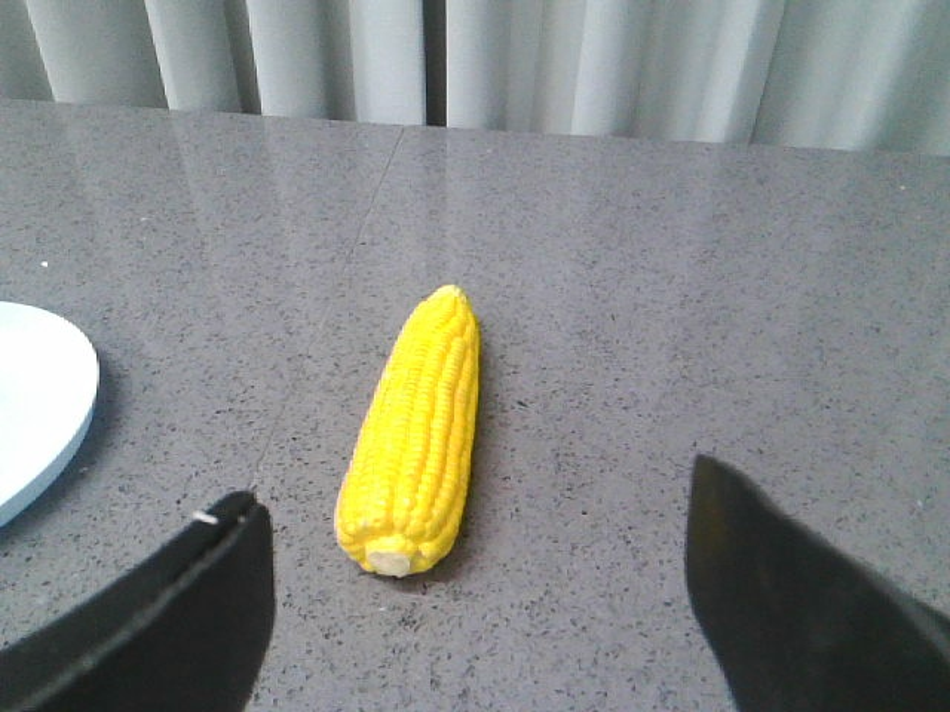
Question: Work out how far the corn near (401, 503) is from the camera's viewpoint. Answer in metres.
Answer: About 0.279 m

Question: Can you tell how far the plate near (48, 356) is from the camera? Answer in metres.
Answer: About 0.390 m

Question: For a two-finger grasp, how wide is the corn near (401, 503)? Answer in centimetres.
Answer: About 4.8 cm

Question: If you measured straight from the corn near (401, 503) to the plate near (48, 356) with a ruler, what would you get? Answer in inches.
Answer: About 9.1 in

